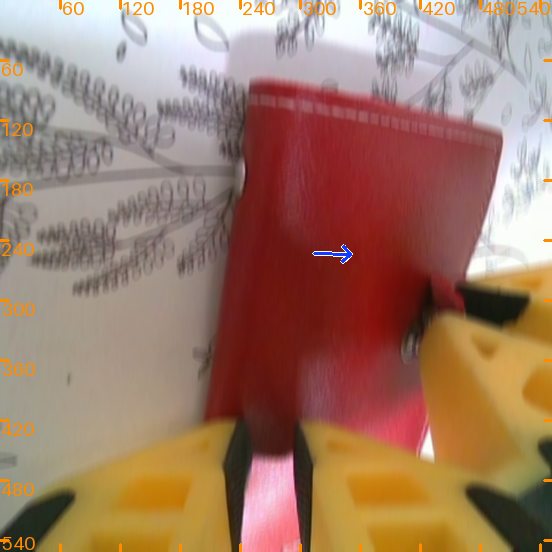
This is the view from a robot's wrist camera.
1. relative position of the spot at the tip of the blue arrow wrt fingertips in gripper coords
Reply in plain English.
For the jaws to reach the spot at the tip of the blue arrow, they need to travel 0.6 inches right, 1.4 inches up and 0.5 inches forward.
